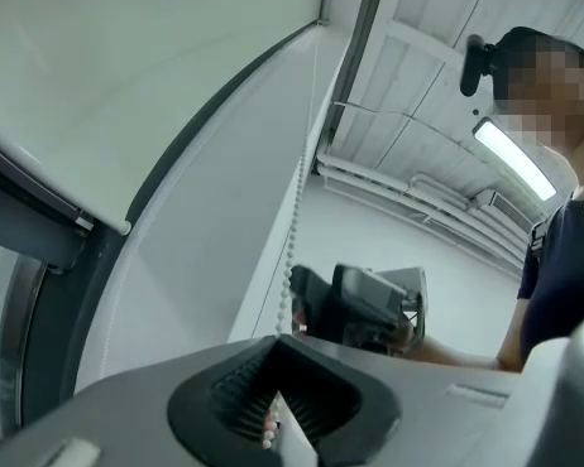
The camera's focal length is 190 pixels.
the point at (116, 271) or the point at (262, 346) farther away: the point at (116, 271)
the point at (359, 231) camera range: 210.7cm
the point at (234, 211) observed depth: 29.3cm
